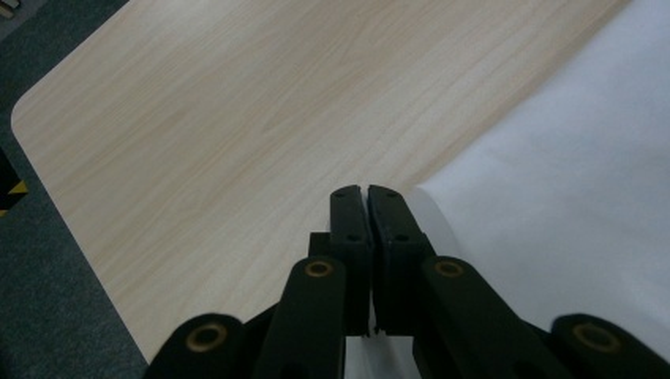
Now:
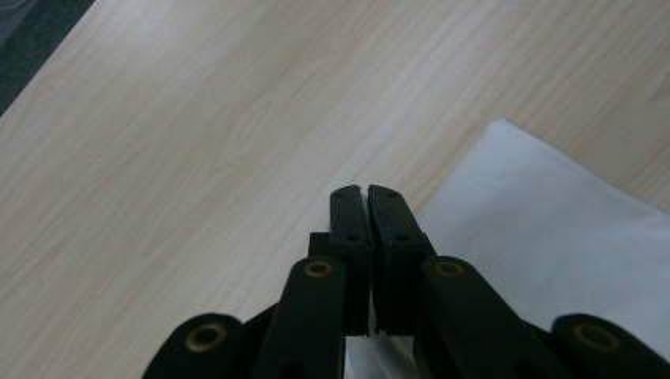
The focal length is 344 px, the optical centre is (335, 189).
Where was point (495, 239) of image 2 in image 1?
[616, 148]
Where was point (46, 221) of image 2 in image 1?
[168, 92]
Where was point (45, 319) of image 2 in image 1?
[155, 181]
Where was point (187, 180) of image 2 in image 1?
[315, 68]
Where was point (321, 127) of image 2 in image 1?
[455, 33]
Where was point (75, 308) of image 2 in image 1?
[186, 174]
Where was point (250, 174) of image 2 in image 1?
[379, 68]
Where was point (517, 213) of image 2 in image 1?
[642, 127]
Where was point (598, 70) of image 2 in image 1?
out of view
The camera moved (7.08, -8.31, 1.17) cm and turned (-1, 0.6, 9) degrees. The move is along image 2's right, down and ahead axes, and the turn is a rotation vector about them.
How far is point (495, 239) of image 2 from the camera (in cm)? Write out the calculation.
Same point in image 1: (616, 148)
Lens distortion: small
Corrected for the turn = (616, 148) rotated by (1, -0.6, -9) degrees = (601, 99)
Disparity in y = 99 − 239 = -140 px
Pixels from centre = 99 − 189 = -90 px
Depth = (focal length × move down − pixels from centre × move ahead) ÷ disparity = (344 × (-8.31) − (-90) × 1.17) ÷ (-140) = (-2858.64 − (-105.3)) ÷ (-140) = -2753.34 ÷ (-140) = 19.7 cm
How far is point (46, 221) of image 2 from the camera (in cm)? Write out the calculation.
Same point in image 1: (168, 92)
Lens distortion: small
Corrected for the turn = (168, 92) rotated by (1, -0.6, -9) degrees = (149, 113)
Disparity in y = 113 − 221 = -108 px
Pixels from centre = 113 − 189 = -76 px
Depth = (focal length × move down − pixels from centre × move ahead) ÷ disparity = (344 × (-8.31) − (-76) × 1.17) ÷ (-108) = (-2858.64 − (-88.92)) ÷ (-108) = -2769.72 ÷ (-108) = 25.6 cm
